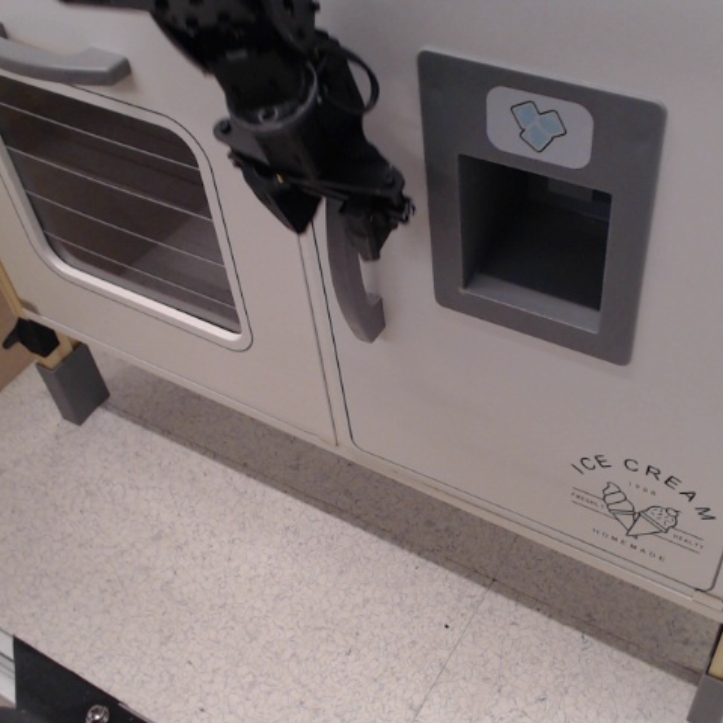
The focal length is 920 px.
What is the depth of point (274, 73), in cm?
35.8
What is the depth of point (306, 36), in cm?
36.2
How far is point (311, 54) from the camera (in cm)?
36.7
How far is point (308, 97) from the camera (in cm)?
37.8
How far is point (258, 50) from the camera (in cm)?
34.8
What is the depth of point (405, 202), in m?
0.426
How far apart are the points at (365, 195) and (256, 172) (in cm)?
6.0
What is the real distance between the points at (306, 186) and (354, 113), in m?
0.044
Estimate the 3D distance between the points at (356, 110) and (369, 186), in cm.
4.0
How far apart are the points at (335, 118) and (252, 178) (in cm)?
5.9
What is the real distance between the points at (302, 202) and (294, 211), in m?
0.007
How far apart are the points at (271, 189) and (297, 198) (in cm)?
2.6
